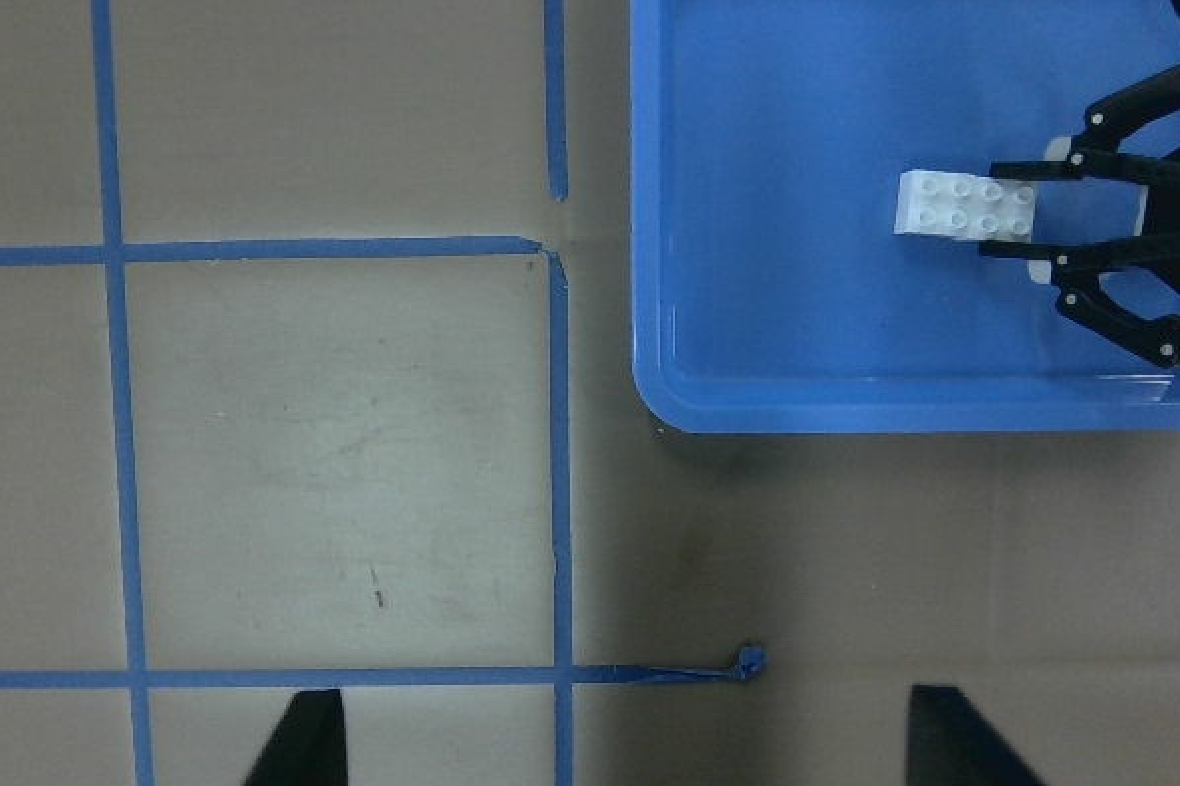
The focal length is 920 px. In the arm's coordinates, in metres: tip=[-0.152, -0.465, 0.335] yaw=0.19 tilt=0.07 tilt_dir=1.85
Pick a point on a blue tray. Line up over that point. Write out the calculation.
Blue tray: at (829, 44)
Where the gripper would land: (591, 441)
Gap right in the picture ≈ 0.128 m
Gap up in the picture ≈ 0.209 m
Picture right, in the arm's axes = (cos(yaw), sin(yaw)) = (cos(0.19), sin(0.19)) = (0.982, 0.189)
Picture up, in the arm's axes = (-sin(yaw), cos(yaw)) = (-0.189, 0.982)
Move = gap right × picture right + gap up × picture up = 0.128 × (0.982, 0.189) + 0.209 × (-0.189, 0.982) = (0.086, 0.229) m
Goal = tip + move = (-0.152, -0.465) + (0.086, 0.229) = (-0.066, -0.236) m
Length of the move = √(0.086² + 0.229²) = 0.245 m
Lined up before the move (within 0.02 m)? 0.245 ≥ 0.02, so no
